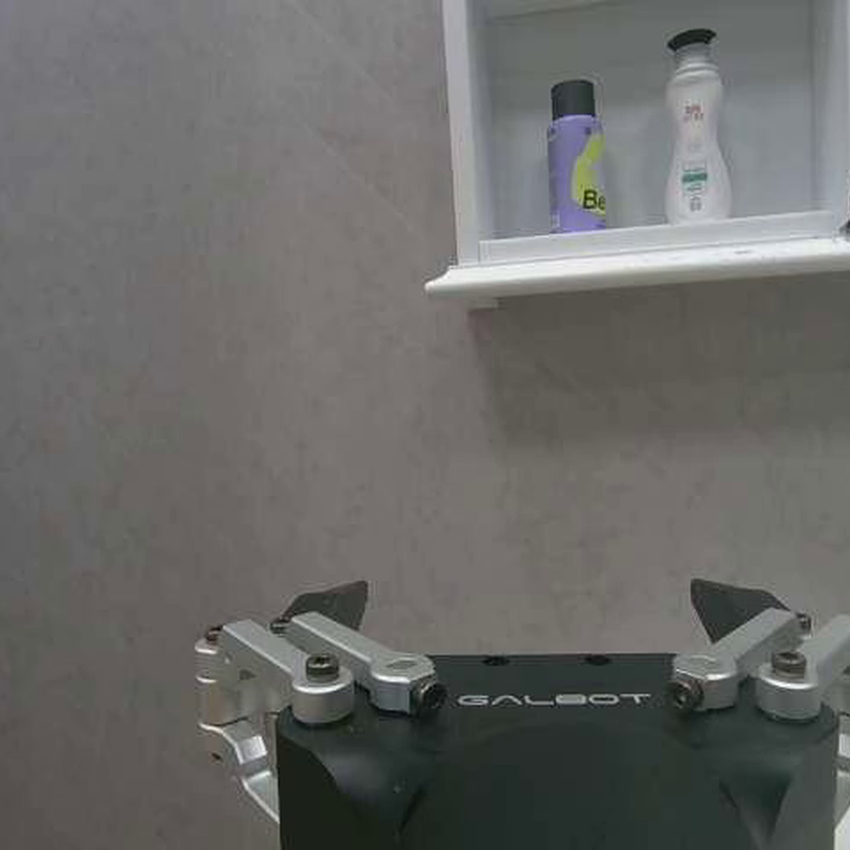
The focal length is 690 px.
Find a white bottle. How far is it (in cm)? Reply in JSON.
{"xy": [698, 130], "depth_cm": 50.2}
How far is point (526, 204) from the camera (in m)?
0.588
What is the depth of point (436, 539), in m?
0.637
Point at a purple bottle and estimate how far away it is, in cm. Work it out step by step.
Position in the image: (578, 158)
Opposite edges: (574, 80), (578, 230)
Span in pixels = √((578 − 574)² + (230 − 80)²) = 150 px
Physical span ≈ 11.2 cm
Distance = focal length × physical span ÷ span in pixels = 690 × 11.2 ÷ 150 = 51.5 cm
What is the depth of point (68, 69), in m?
0.643
